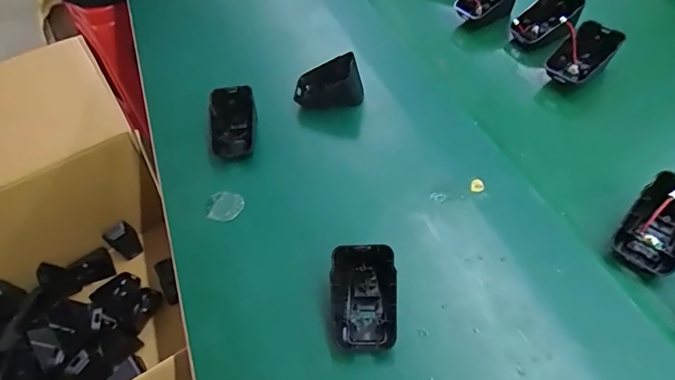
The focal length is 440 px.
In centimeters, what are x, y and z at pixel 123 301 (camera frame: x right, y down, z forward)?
(-33.6, 17.6, 69.2)

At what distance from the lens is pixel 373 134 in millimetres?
429

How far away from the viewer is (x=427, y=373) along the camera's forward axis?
28.9cm

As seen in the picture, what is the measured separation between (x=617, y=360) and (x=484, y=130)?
0.706 ft

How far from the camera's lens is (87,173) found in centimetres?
65.1

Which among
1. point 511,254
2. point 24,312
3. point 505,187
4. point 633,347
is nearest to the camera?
point 633,347

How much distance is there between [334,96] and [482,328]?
0.831 ft

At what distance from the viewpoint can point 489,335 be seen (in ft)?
0.982

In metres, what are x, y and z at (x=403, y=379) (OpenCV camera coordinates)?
(0.043, 0.124, 0.290)

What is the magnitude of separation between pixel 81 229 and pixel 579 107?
2.384 feet

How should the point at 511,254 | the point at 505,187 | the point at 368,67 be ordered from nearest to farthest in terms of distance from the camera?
the point at 511,254
the point at 505,187
the point at 368,67

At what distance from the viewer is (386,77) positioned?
471 millimetres

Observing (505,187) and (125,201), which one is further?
(125,201)

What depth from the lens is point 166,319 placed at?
677 mm

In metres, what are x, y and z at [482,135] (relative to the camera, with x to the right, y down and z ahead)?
(0.135, -0.051, 0.409)

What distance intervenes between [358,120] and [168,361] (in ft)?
0.985

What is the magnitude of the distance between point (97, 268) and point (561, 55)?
2.443ft

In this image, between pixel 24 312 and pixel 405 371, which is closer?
pixel 405 371

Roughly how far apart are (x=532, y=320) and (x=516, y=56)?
31.6 cm

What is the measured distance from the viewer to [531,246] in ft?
1.096

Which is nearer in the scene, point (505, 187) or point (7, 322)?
point (505, 187)

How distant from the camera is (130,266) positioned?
2.399 ft

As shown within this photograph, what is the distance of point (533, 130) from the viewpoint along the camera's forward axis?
412 mm
